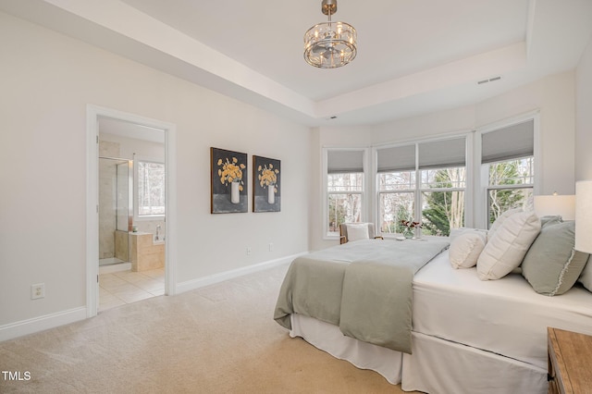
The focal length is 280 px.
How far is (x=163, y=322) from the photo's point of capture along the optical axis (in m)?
2.71

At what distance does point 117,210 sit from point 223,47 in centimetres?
394

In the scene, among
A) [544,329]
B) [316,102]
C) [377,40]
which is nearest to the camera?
[544,329]

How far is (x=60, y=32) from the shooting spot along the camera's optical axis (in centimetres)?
264

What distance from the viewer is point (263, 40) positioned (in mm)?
3215

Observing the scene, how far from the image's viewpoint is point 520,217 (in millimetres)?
1755

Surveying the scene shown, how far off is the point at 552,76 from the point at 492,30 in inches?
44.6

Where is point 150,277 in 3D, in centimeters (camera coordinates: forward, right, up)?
(441, -232, -129)

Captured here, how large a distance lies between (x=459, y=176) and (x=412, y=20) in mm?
2890

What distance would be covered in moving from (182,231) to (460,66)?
426cm

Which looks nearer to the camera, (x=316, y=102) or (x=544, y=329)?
(x=544, y=329)

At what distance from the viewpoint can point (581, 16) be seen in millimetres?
2307

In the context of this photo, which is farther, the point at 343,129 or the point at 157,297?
the point at 343,129

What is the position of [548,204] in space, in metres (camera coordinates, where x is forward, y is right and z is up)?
(2.71, 2.47, -0.08)

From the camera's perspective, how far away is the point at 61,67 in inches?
105

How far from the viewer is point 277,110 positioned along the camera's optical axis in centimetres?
475

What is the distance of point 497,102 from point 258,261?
14.5ft

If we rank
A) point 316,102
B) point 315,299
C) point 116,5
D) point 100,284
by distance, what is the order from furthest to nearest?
point 316,102 > point 100,284 > point 116,5 > point 315,299

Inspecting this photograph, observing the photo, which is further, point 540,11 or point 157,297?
point 157,297

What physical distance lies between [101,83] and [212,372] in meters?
3.00

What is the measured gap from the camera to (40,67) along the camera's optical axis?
8.35ft

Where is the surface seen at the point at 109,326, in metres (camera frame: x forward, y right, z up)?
(2.62, -1.77, -1.22)

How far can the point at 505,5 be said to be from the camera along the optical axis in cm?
262
